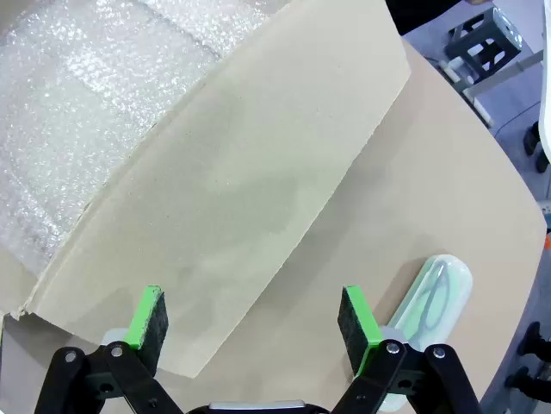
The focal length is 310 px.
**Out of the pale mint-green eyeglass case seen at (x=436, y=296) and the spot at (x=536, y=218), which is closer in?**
pale mint-green eyeglass case seen at (x=436, y=296)

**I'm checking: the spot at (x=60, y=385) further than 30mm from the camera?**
yes

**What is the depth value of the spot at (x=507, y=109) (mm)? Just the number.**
1523

